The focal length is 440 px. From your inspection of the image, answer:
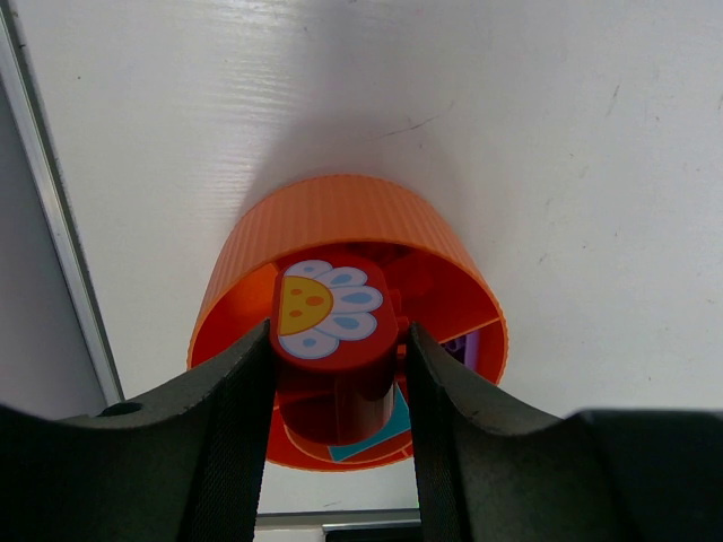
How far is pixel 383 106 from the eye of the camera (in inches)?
9.31

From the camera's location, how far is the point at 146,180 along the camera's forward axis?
0.809 feet

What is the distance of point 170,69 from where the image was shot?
0.721 feet

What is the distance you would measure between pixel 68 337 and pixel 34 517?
341 millimetres

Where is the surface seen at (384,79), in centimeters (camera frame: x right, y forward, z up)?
(1.3, 23.0, 10.1)

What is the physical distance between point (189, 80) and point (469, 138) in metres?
0.152

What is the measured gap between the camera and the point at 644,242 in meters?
0.291

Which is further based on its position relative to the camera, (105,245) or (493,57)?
(105,245)

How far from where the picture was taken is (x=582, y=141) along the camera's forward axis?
25.4 cm

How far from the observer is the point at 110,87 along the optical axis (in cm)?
22.2

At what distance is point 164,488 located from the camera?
63 millimetres

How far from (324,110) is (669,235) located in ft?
0.783

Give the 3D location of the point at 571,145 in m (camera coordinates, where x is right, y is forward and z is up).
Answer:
(0.122, 0.254, 0.075)

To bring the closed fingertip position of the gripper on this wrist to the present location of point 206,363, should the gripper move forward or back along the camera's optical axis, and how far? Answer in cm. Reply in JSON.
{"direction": "back", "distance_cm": 4.7}

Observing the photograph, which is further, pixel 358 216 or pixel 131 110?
pixel 131 110

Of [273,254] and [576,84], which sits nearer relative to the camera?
[273,254]

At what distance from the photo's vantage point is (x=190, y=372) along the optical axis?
0.097 meters

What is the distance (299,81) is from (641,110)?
191mm

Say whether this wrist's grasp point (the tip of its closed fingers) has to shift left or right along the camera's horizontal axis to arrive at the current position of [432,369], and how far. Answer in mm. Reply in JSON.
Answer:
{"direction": "right", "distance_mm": 22}

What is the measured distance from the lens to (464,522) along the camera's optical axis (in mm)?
69

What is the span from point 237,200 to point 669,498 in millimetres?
251

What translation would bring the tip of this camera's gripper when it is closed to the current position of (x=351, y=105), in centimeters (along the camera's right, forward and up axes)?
(0.2, 8.6, 10.7)

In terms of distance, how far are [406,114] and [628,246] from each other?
177 mm

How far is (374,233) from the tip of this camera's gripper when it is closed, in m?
0.043

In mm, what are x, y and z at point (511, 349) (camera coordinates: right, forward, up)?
(113, 330, -57)

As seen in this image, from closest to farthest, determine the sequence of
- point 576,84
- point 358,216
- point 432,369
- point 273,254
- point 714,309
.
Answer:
point 432,369, point 273,254, point 358,216, point 576,84, point 714,309

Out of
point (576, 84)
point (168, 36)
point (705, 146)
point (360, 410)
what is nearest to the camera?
point (360, 410)
